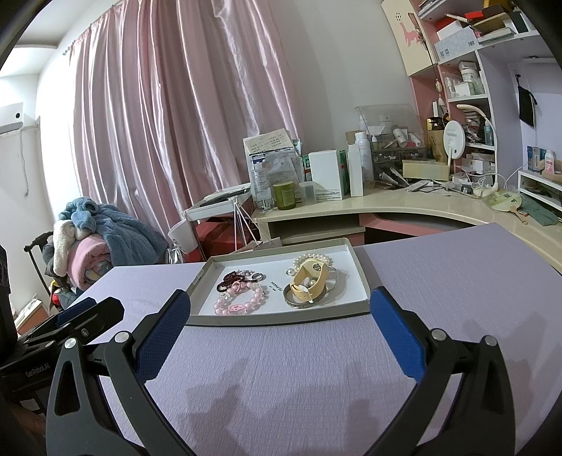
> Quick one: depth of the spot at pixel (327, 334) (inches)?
about 9.7 inches
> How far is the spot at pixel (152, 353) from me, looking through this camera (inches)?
about 2.5 inches
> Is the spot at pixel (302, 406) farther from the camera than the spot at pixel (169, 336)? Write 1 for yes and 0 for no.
1
